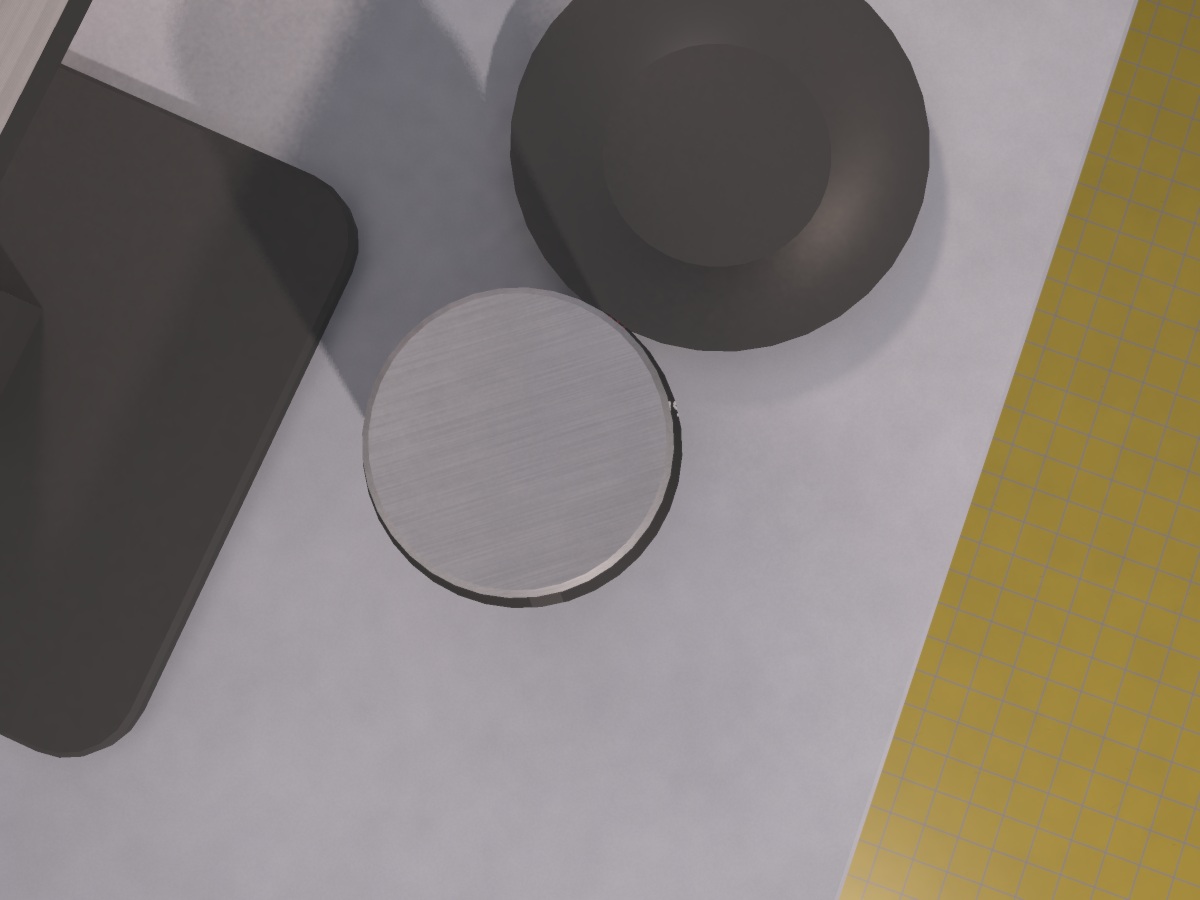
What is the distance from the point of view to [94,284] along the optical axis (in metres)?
0.404

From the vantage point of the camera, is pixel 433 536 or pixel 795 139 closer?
pixel 433 536

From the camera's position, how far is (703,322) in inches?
15.75

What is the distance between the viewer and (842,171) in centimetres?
41.2

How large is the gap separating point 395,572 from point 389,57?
187mm

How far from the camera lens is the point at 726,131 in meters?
0.415

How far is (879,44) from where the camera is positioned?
408 millimetres

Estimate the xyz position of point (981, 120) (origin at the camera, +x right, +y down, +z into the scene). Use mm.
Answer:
(139, -120, 420)

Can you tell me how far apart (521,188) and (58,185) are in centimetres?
16.4

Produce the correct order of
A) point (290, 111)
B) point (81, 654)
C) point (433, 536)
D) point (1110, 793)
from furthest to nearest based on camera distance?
point (1110, 793), point (290, 111), point (81, 654), point (433, 536)

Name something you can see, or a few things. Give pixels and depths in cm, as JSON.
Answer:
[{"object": "jar", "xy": [521, 447], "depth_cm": 29.7}]

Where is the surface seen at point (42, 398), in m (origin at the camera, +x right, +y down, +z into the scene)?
(-0.194, -0.018, 0.400)

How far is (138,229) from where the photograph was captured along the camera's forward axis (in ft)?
1.330

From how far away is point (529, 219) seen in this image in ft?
1.316

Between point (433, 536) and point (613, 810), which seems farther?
point (613, 810)

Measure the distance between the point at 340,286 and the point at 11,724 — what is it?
0.186 metres

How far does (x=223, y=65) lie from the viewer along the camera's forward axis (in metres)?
0.421
